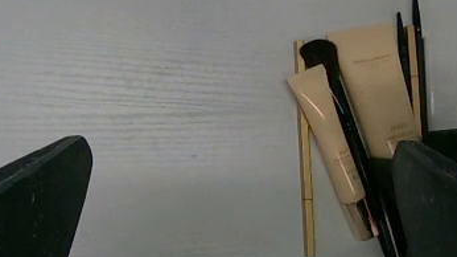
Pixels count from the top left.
Reading the camera's view from left to right, is the gripper reached after the tan tube at [369, 62]? no
In the camera image, with column numbers increasing leftward, does the tan tube at [369, 62] have a larger or smaller column number than the gripper? smaller
